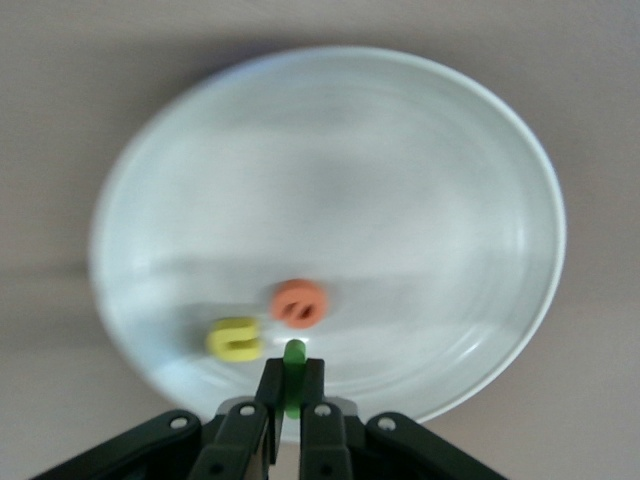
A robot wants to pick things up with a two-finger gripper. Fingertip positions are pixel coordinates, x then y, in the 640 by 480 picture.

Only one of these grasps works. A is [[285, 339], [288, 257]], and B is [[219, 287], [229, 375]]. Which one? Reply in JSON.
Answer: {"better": "A", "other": "misses"}

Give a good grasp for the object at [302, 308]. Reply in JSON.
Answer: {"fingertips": [[249, 301], [346, 300]]}

